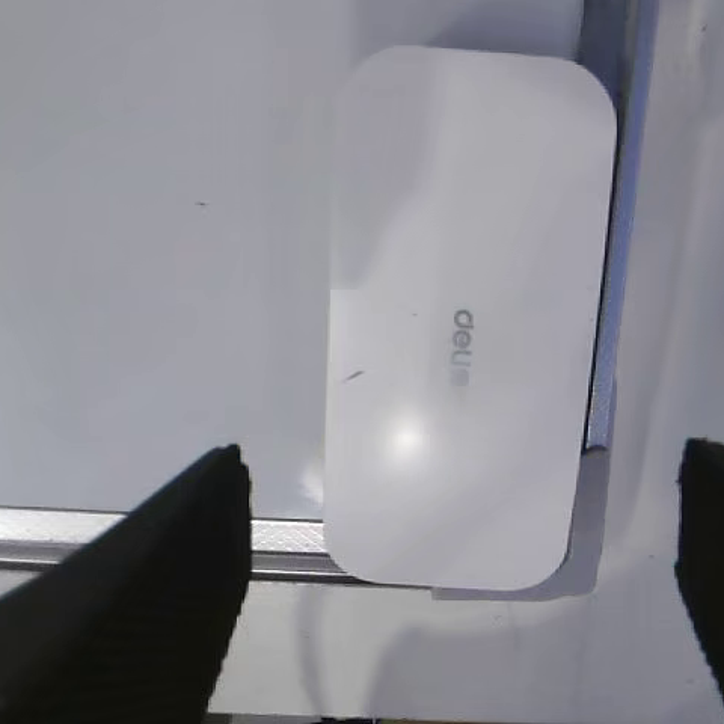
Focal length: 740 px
Query: how much further forward from the jaw tips to the eraser @ x=466, y=302
Result: 5.6 cm
Query: lateral/vertical alignment correction for the eraser @ x=466, y=302
Result: Right 0.2 cm; up 1.0 cm
